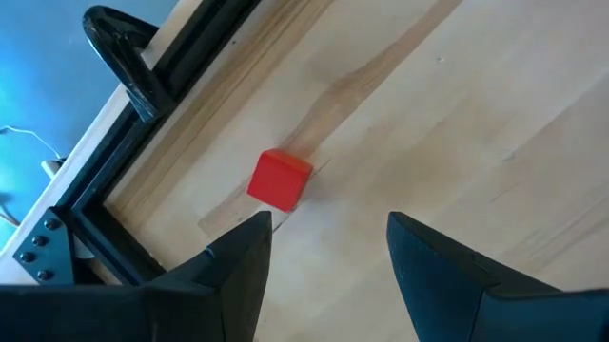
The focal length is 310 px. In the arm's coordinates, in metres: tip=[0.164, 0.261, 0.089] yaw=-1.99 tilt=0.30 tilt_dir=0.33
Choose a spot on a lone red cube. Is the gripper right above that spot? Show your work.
Lone red cube: at (279, 179)
Where the gripper would land: (354, 182)
Error right in the picture ≈ -0.043 m
Error up in the picture ≈ 0.006 m
Picture right, in the arm's axes = (cos(yaw), sin(yaw)) = (cos(-1.99), sin(-1.99)) = (-0.407, -0.913)
Picture up, in the arm's axes = (-sin(yaw), cos(yaw)) = (0.913, -0.407)
Move = error right * picture right + error up * picture up = -0.043 * (-0.407, -0.913) + 0.006 * (0.913, -0.407) = (0.023, 0.037) m
New position = tip + move = (0.164, 0.261) + (0.023, 0.037) = (0.187, 0.298) m
Length of the move = sqrt(0.023^2 + 0.037^2) = 0.044 m
Lined up (within 0.02 m)? 0.044 >= 0.02, so no
